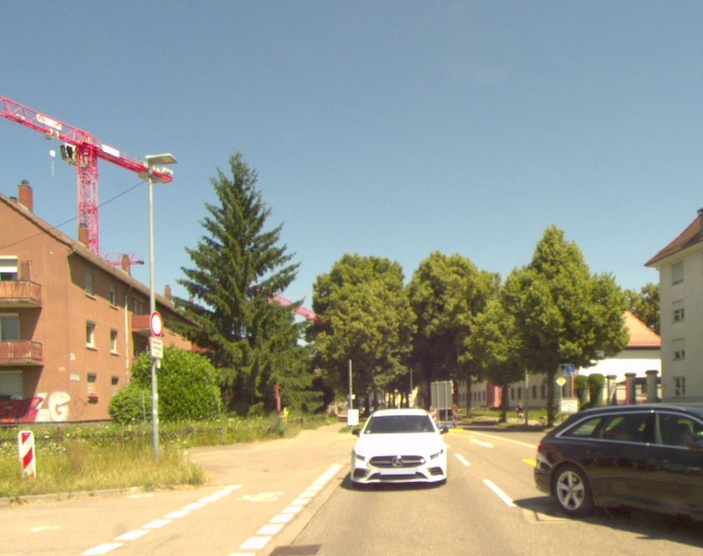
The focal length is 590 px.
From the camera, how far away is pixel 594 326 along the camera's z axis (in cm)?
3094

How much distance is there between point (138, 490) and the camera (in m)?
11.2

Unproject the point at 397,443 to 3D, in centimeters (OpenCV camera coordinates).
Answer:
(87, 308, 1080)

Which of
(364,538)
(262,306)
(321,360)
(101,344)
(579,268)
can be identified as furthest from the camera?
(321,360)

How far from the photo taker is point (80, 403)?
30.6 meters

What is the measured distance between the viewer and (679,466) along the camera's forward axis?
5639mm

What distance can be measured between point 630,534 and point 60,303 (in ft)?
96.9

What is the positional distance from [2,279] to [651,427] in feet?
98.6

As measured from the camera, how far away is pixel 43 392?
29.4m

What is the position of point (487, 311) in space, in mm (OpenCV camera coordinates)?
(11920, 2982, 51497)

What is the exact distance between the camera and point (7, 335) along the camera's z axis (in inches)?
1321

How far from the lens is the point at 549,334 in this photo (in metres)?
30.3

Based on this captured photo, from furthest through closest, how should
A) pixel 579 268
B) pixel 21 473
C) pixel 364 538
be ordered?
pixel 579 268 → pixel 21 473 → pixel 364 538

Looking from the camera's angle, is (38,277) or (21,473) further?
(38,277)

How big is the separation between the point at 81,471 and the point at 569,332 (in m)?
25.2

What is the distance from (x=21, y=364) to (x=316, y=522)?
84.0 ft

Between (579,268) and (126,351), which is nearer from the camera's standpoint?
(579,268)

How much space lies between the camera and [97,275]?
3466cm

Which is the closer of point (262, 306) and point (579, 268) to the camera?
point (579, 268)

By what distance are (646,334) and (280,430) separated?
163 feet

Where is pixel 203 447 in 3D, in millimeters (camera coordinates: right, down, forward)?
(-5497, 6331, 22041)

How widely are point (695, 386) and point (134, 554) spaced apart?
134 ft

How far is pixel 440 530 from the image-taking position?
7.14 meters
